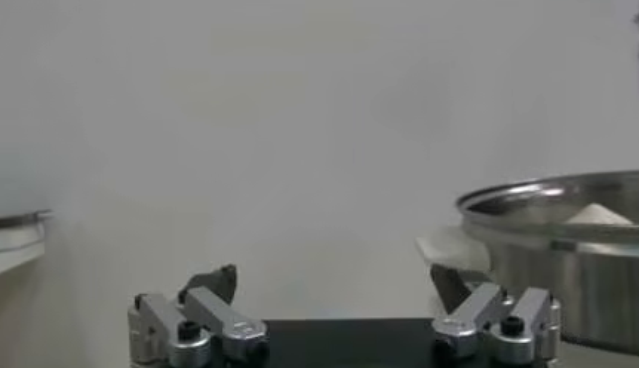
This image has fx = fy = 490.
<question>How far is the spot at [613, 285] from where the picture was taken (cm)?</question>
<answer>27.0</answer>
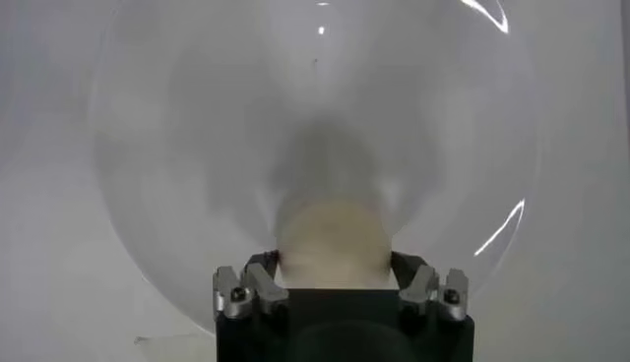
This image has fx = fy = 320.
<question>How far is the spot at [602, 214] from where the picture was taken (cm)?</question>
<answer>28.5</answer>
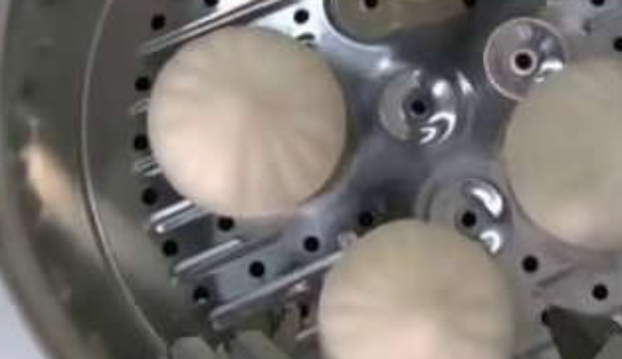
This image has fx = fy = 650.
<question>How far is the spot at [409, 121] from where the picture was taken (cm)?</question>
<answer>27.6</answer>
